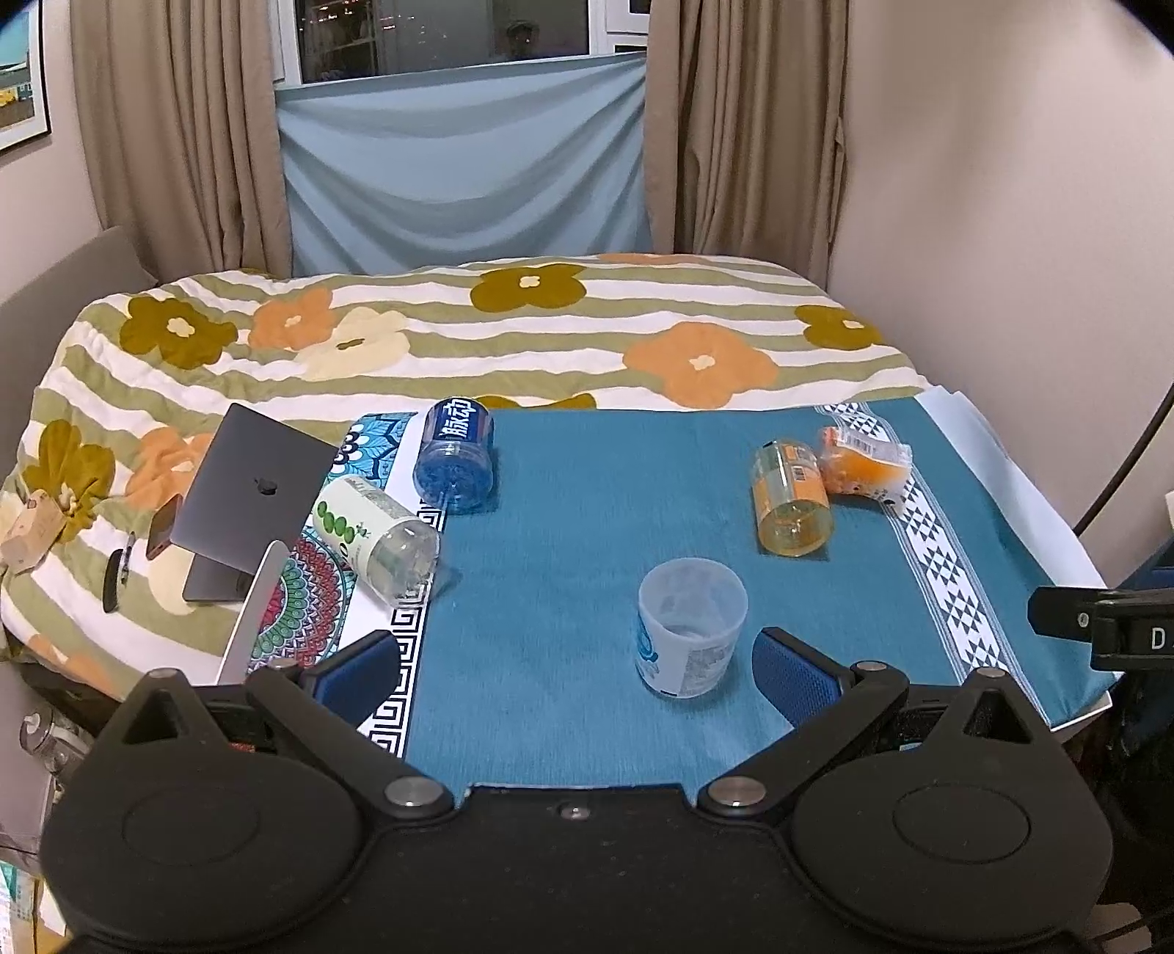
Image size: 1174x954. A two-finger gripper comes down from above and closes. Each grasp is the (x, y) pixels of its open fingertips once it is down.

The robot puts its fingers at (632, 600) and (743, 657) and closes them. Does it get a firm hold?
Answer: Yes

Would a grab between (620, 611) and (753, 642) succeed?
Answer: Yes

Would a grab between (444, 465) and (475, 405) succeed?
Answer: No

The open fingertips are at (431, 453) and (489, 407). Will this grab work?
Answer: No

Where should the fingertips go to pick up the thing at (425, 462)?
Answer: [[409, 461], [508, 448]]

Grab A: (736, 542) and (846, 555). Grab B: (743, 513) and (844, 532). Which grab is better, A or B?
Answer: B

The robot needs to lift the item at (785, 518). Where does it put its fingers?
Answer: [[733, 489], [833, 505]]

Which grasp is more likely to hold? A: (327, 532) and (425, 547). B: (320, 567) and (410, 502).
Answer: B

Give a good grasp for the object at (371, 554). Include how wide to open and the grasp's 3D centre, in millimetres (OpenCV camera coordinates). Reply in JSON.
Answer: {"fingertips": [[326, 570], [420, 509]], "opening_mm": 88, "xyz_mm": [-153, 23, 395]}

